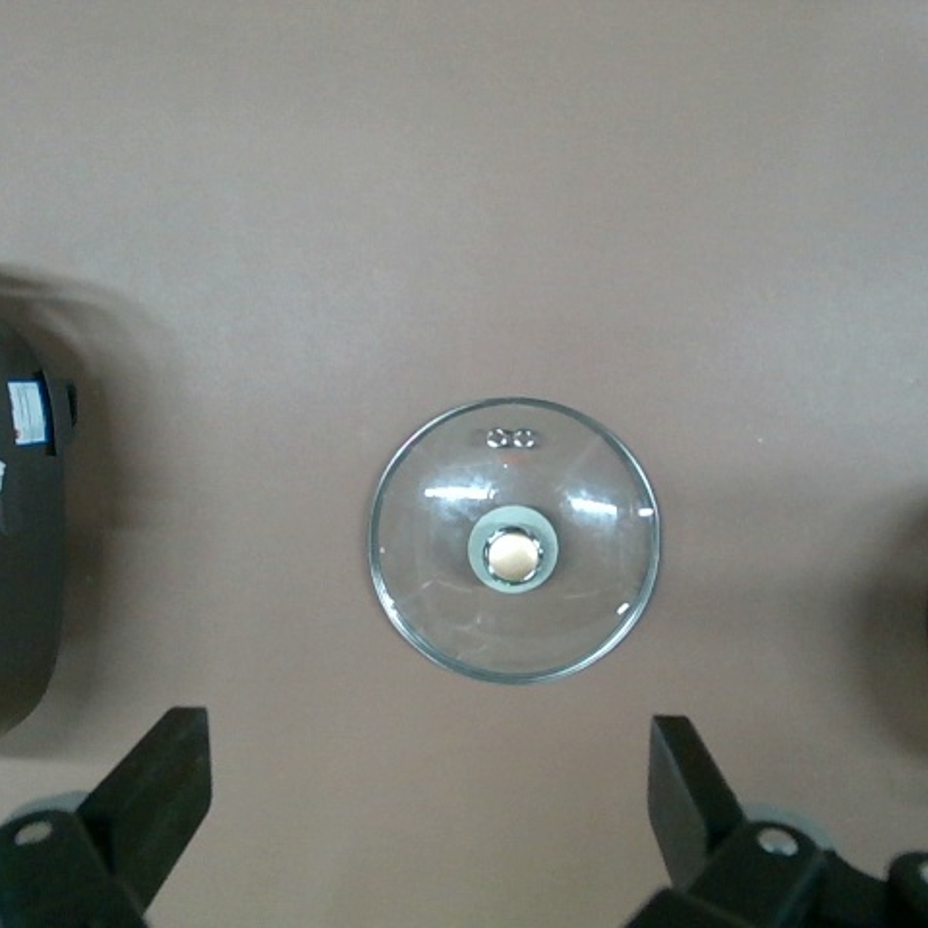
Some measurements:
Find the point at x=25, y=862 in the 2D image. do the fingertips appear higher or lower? Higher
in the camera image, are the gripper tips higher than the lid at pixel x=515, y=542 No
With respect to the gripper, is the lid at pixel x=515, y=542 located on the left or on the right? Right
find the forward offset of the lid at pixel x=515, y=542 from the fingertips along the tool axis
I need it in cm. Approx. 40.1 cm
